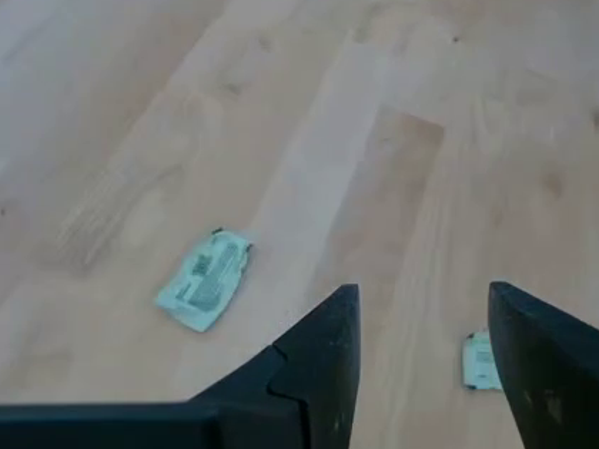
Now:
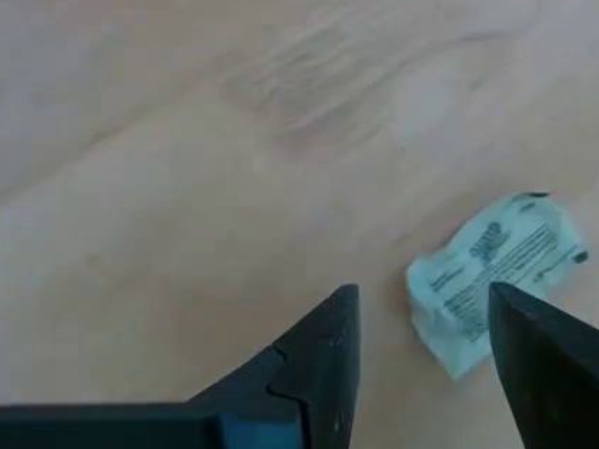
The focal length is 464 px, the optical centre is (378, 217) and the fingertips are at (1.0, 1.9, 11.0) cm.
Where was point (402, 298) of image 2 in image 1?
[163, 310]
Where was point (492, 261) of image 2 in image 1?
[207, 273]
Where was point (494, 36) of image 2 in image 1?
[174, 169]
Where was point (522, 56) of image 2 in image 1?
[193, 170]
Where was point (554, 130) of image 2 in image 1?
[221, 196]
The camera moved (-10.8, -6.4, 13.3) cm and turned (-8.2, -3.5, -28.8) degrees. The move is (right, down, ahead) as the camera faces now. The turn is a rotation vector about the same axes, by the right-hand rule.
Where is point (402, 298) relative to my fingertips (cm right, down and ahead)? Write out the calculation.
Match in image 1: (163, 310)
Lens distortion: small
With the camera's turn undone = (163, 310) rotated by (8.2, 3.5, 28.8) degrees = (194, 139)
Disparity in x = 194 - 402 = -208 px
Pixels from centre = 194 - 378 = -184 px
Depth = (focal length × move right - pixels from centre × move ahead) / disparity = (464 × (-10.8) - (-184) × 13.3) / (-208) = (-5011.2 - (-2447.2)) / (-208) = -2564 / (-208) = 12.3 cm
Right of the camera = (x - centre x) × depth / focal length = (402 - 378) × 12.3 / 464 = 0.6 cm
Down from the camera = (y - centre y) × depth / focal length = (298 - 217) × 12.3 / 464 = 2.1 cm
From the fingertips = (right, down, depth) - fingertips = (0.6, 2.1, 12.3) - (1.0, 1.9, 11.0) = (-0.4, 0.2, 1.3) cm
Would the fingertips close on that exact spot? maybe
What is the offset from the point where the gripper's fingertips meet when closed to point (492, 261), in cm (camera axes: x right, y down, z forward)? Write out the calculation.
Match in image 1: (207, 273)
Lens distortion: small
With the camera's turn undone = (207, 273) rotated by (8.2, 3.5, 28.8) degrees = (247, 128)
Disparity in x = 247 - 492 = -245 px
Pixels from centre = 247 - 378 = -131 px
Depth = (focal length × move right - pixels from centre × move ahead) / disparity = (464 × (-10.8) - (-131) × 13.3) / (-245) = (-5011.2 - (-1742.3)) / (-245) = -3268.9 / (-245) = 13.3 cm
Right of the camera = (x - centre x) × depth / focal length = (492 - 378) × 13.3 / 464 = 3.3 cm
Down from the camera = (y - centre y) × depth / focal length = (261 - 217) × 13.3 / 464 = 1.3 cm
From the fingertips = (right, down, depth) - fingertips = (3.3, 1.3, 13.3) - (1.0, 1.9, 11.0) = (2.3, -0.6, 2.3) cm
Would the fingertips close on that exact spot? no
